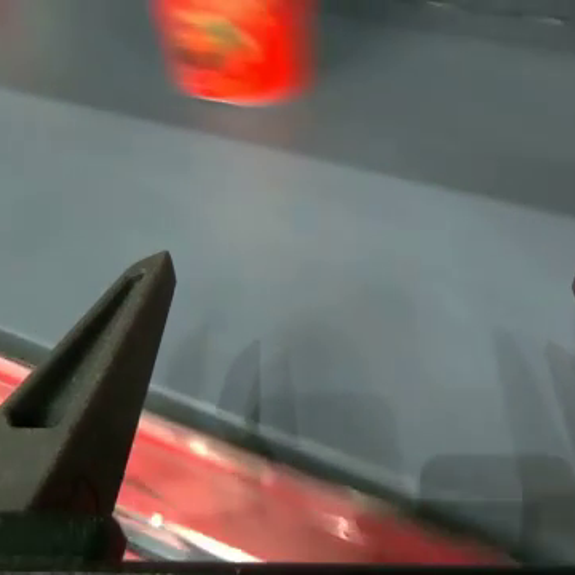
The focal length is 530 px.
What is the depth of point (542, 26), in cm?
32.5
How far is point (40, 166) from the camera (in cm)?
25.7
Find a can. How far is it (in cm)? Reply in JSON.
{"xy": [235, 40], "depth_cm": 26.9}
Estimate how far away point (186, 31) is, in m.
0.264
